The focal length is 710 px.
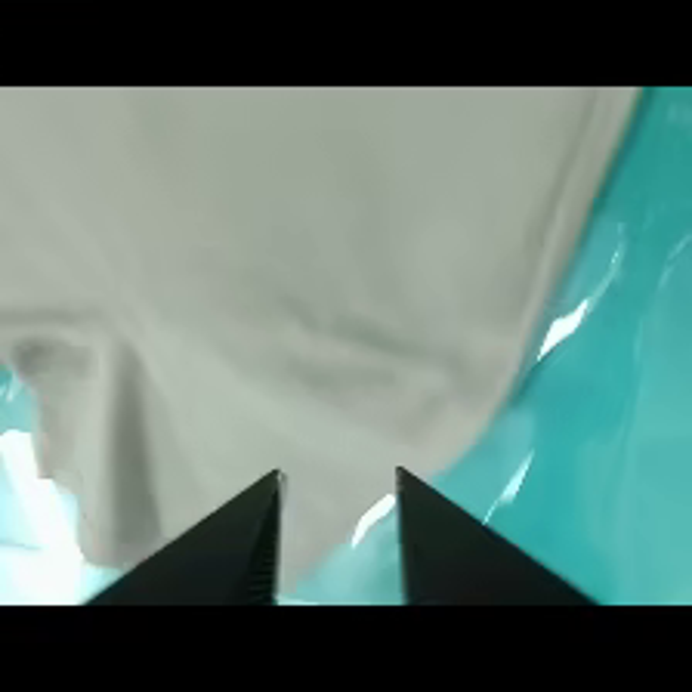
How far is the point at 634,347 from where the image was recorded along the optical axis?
25.0 cm

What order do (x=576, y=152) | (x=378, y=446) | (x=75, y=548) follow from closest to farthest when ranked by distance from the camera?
(x=576, y=152)
(x=378, y=446)
(x=75, y=548)

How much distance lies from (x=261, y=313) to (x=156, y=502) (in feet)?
0.448

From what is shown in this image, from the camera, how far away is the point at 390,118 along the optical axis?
240mm

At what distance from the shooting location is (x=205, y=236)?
28.7 centimetres

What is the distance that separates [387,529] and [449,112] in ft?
0.616

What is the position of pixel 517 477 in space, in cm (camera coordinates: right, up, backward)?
(9.0, -3.9, -29.5)

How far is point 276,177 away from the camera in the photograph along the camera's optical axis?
0.867 feet

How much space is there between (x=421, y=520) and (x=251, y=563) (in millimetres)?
33

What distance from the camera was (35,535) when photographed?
43.2cm

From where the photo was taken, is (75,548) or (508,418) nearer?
(508,418)

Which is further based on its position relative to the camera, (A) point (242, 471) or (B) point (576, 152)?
(A) point (242, 471)

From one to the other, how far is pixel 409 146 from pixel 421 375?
89mm

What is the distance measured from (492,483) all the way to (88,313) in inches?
7.79

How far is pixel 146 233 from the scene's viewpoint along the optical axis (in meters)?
0.296

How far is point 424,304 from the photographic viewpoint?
0.267 metres

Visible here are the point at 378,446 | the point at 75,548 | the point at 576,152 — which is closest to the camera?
the point at 576,152

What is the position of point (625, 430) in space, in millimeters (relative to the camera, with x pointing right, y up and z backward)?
(123, -18, -268)

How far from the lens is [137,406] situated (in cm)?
34.7

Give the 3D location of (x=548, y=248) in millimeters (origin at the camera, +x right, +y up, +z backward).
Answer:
(85, 47, -243)

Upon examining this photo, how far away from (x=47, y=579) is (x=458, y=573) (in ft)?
1.302

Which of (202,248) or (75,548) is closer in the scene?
(202,248)

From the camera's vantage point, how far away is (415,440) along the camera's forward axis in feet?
0.987
